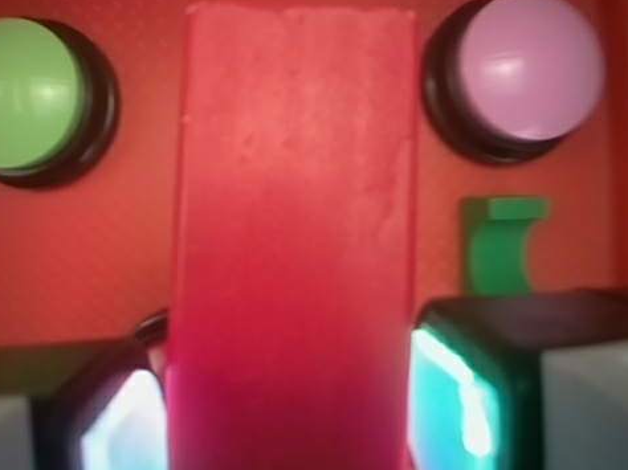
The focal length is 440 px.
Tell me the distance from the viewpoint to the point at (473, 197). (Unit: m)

0.229 m

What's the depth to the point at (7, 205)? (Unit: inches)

8.5 in

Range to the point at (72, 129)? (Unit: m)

0.192 m

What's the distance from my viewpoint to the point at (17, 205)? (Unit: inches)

8.6 in

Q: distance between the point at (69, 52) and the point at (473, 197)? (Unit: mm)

210 mm

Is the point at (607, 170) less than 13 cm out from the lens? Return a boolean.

false

